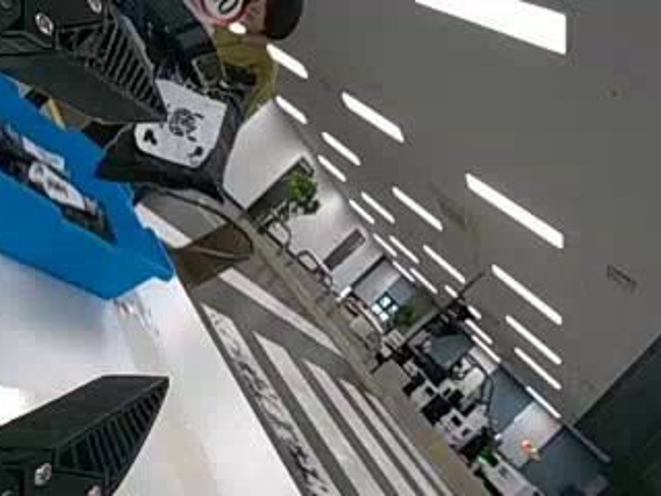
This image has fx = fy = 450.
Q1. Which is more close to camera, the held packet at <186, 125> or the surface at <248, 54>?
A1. The held packet at <186, 125>.

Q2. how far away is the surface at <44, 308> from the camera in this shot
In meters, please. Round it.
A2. Roughly 0.4 meters.

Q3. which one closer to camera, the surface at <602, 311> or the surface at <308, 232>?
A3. The surface at <602, 311>.

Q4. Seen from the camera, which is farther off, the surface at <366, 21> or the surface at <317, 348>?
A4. The surface at <317, 348>.

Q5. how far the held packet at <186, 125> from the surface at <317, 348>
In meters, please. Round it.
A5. Roughly 5.6 meters.

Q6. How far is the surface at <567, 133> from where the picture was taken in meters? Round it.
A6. Roughly 3.1 meters.

